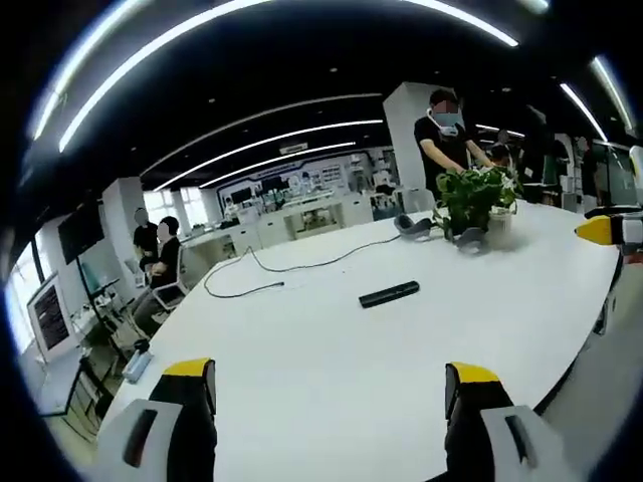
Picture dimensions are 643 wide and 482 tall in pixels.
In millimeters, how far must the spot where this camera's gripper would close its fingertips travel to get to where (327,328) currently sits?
317

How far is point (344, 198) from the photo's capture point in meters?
2.82

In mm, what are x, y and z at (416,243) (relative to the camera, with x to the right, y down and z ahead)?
(317, -56, 754)

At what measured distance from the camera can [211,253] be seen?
322.0 cm

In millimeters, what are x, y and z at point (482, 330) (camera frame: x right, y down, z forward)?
(270, 130, 294)

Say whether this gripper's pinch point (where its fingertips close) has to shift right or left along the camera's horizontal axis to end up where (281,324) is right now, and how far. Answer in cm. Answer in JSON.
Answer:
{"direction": "left", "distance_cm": 11.5}

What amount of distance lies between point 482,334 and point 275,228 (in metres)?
2.72

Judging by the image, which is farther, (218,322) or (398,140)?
(398,140)

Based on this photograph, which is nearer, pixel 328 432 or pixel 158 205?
pixel 328 432

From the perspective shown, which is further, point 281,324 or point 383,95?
point 383,95

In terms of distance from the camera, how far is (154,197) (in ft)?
10.72

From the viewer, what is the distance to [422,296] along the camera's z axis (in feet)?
1.47

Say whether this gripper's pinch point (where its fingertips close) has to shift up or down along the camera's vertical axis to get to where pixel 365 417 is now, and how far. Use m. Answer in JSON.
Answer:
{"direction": "down", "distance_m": 0.160}

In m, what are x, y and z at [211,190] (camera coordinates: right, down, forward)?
(-3.572, -2.020, 5.334)

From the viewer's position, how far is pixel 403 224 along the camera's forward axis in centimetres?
85.6

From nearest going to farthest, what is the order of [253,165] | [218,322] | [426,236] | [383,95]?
1. [218,322]
2. [426,236]
3. [383,95]
4. [253,165]

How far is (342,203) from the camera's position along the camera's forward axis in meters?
2.84

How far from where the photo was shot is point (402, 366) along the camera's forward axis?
0.29 m

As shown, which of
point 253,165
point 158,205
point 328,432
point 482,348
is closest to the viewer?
point 328,432

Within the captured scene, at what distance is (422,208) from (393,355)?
3132 mm

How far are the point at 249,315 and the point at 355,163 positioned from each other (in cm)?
510.0

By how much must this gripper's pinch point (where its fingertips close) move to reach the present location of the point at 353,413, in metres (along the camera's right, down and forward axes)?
(0.031, 0.160, 0.108)

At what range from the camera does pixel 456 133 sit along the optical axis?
120.1 centimetres

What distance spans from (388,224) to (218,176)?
5322 millimetres

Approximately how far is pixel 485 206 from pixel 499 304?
39.4cm

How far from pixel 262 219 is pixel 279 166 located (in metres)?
2.83

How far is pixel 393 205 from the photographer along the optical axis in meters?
3.45
